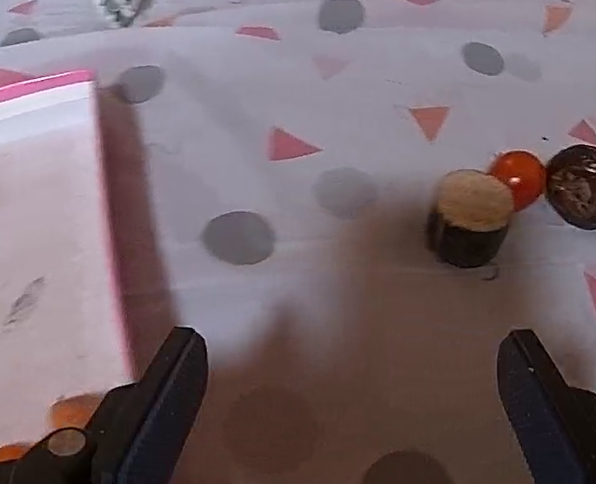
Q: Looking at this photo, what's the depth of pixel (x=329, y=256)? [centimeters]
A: Around 21.8 centimeters.
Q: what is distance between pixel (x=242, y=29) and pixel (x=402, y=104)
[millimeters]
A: Around 109 millimeters.
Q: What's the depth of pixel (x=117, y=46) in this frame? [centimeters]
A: Around 28.8 centimeters.
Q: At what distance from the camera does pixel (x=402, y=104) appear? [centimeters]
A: Around 28.9 centimeters.
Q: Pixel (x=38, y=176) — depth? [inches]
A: Around 9.2 inches.
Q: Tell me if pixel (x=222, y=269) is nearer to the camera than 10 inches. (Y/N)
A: Y.
